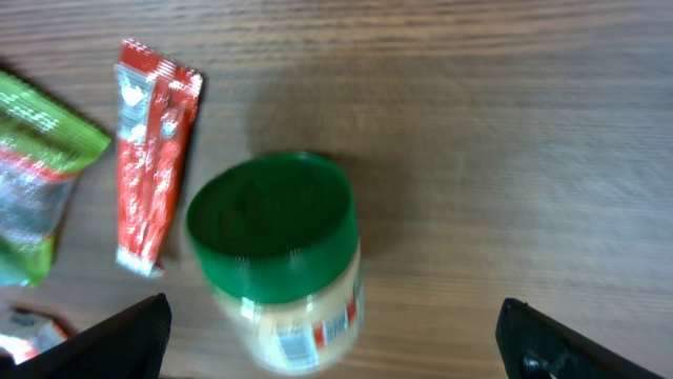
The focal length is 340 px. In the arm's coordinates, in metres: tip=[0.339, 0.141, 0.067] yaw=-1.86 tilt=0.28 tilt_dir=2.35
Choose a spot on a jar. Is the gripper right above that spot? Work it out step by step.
Jar: at (271, 225)
Going straight down, the gripper lands at: (346, 229)
Gap right in the picture ≈ -0.026 m
Gap up in the picture ≈ 0.001 m
Picture right, in the arm's axes = (cos(yaw), sin(yaw)) = (cos(-1.86), sin(-1.86)) = (-0.285, -0.958)
Picture up, in the arm's axes = (-sin(yaw), cos(yaw)) = (0.958, -0.285)
Move = gap right · picture right + gap up · picture up = -0.026 · (-0.285, -0.958) + 0.001 · (0.958, -0.285) = (0.008, 0.025) m
New position = tip + move = (0.339, 0.141) + (0.008, 0.025) = (0.347, 0.166) m
Length of the move = √(0.008² + 0.025²) = 0.026 m
Lined up (within 0.02 m)? 0.026 ≥ 0.02, so no
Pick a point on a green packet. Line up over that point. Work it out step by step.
Green packet: at (53, 142)
Going straight down, the gripper lands at: (346, 229)
Gap right in the picture ≈ -0.145 m
Gap up in the picture ≈ 0.003 m
Picture right, in the arm's axes = (cos(yaw), sin(yaw)) = (cos(-1.86), sin(-1.86)) = (-0.285, -0.958)
Picture up, in the arm's axes = (-sin(yaw), cos(yaw)) = (0.958, -0.285)
Move = gap right · picture right + gap up · picture up = -0.145 · (-0.285, -0.958) + 0.003 · (0.958, -0.285) = (0.044, 0.138) m
New position = tip + move = (0.339, 0.141) + (0.044, 0.138) = (0.383, 0.279) m
Length of the move = √(0.044² + 0.138²) = 0.145 m
Lined up to begin with (within 0.02 m)? 0.145 ≥ 0.02, so no
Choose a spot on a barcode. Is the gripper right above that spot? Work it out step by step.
Barcode: at (298, 345)
Going straight down, the gripper lands at: (346, 229)
Gap right in the picture ≈ -0.015 m
Gap up in the picture ≈ -0.045 m
Picture right, in the arm's axes = (cos(yaw), sin(yaw)) = (cos(-1.86), sin(-1.86)) = (-0.285, -0.958)
Picture up, in the arm's axes = (-sin(yaw), cos(yaw)) = (0.958, -0.285)
Move = gap right · picture right + gap up · picture up = -0.015 · (-0.285, -0.958) + (-0.045) · (0.958, -0.285) = (-0.039, 0.027) m
New position = tip + move = (0.339, 0.141) + (-0.039, 0.027) = (0.300, 0.168) m
Length of the move = √((-0.039)² + 0.027²) = 0.047 m
Lined up (within 0.02 m)? 0.047 ≥ 0.02, so no
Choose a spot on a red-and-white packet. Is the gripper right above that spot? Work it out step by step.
Red-and-white packet: at (160, 84)
Going straight down, the gripper lands at: (346, 229)
Gap right in the picture ≈ -0.085 m
Gap up in the picture ≈ 0.032 m
Picture right, in the arm's axes = (cos(yaw), sin(yaw)) = (cos(-1.86), sin(-1.86)) = (-0.285, -0.958)
Picture up, in the arm's axes = (-sin(yaw), cos(yaw)) = (0.958, -0.285)
Move = gap right · picture right + gap up · picture up = -0.085 · (-0.285, -0.958) + 0.032 · (0.958, -0.285) = (0.055, 0.072) m
New position = tip + move = (0.339, 0.141) + (0.055, 0.072) = (0.394, 0.213) m
Length of the move = √(0.055² + 0.072²) = 0.091 m
Lined up (within 0.02 m)? 0.091 ≥ 0.02, so no
